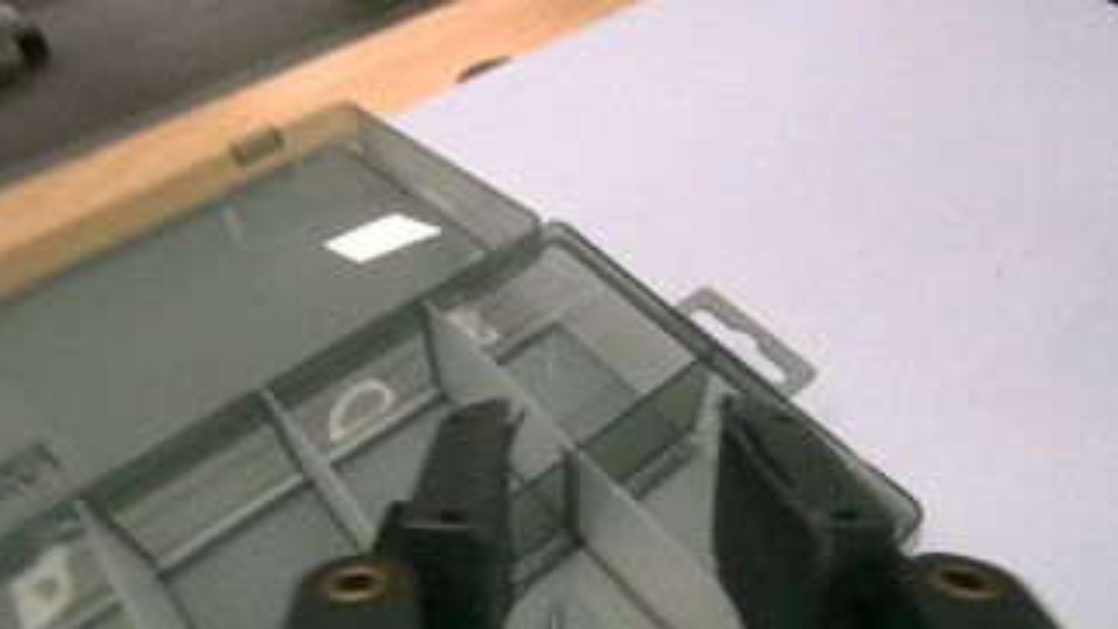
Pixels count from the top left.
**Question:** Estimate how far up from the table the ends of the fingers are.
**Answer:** 9.2 centimetres

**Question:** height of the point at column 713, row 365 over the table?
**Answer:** 3.7 centimetres

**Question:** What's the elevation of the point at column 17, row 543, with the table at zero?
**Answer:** 3.6 centimetres

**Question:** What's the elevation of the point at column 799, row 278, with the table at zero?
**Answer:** 0.0 centimetres

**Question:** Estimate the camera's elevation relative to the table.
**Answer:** 19.0 centimetres

